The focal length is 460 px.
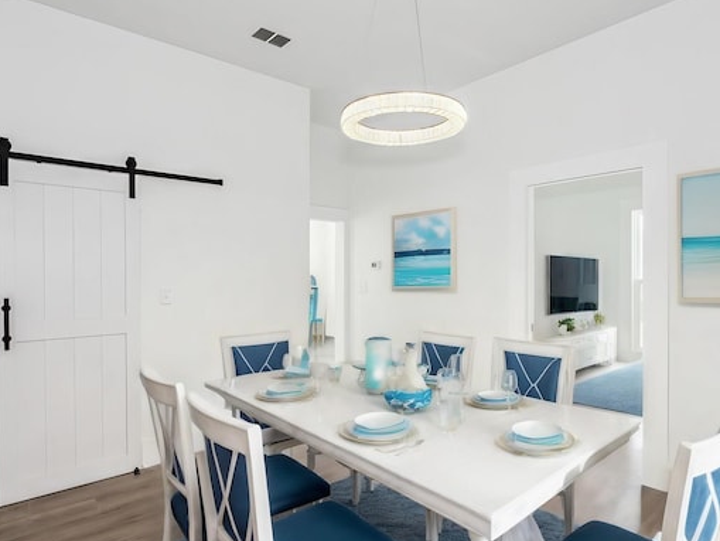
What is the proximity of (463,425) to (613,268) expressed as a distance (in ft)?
20.3

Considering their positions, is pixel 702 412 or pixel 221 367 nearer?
pixel 702 412

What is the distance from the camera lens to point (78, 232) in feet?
9.80

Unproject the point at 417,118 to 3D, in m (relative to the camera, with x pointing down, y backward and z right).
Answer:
(-1.49, -4.58, 0.57)

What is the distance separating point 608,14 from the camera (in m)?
2.93

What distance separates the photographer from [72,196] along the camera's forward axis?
2.98 meters

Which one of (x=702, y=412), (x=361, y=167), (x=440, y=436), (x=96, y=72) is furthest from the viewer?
(x=361, y=167)

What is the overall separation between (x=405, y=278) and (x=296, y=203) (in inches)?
52.4

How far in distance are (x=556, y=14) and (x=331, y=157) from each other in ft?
8.92

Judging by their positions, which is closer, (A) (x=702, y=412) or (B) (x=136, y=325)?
(A) (x=702, y=412)

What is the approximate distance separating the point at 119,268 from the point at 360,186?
2.76 m

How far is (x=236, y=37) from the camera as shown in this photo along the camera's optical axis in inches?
130

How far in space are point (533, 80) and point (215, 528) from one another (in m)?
3.51

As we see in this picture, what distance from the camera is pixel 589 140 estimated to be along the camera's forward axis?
125 inches

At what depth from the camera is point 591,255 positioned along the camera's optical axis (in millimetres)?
6698

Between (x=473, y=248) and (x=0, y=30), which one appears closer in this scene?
(x=0, y=30)

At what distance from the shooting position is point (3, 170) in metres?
2.71

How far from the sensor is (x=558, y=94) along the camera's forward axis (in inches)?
132

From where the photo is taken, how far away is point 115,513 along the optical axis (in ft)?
8.49

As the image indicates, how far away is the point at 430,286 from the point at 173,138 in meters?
2.49

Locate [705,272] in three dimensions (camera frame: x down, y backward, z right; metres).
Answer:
(0.01, -2.58, 1.95)

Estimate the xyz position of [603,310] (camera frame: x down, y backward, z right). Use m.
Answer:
(0.61, -6.87, 3.66)

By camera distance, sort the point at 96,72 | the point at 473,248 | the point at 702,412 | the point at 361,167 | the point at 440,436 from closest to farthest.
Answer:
the point at 440,436
the point at 702,412
the point at 96,72
the point at 473,248
the point at 361,167
